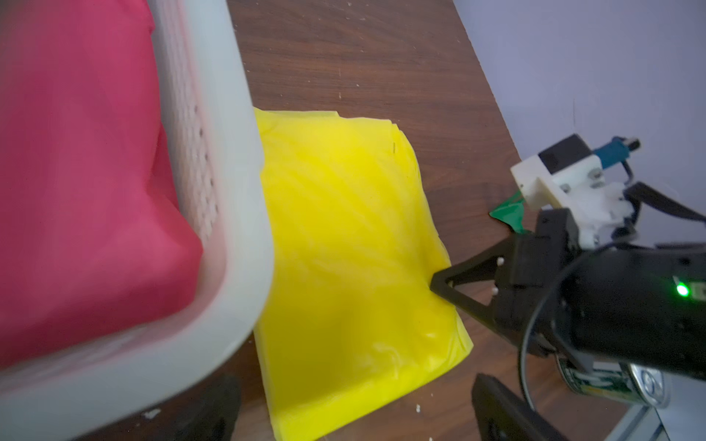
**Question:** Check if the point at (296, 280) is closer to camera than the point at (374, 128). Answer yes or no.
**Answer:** Yes.

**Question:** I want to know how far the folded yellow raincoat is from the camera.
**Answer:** Approx. 19.4 centimetres.

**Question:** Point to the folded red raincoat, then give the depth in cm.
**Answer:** (84, 172), 9.1 centimetres

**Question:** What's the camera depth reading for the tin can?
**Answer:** Approx. 22.3 centimetres.

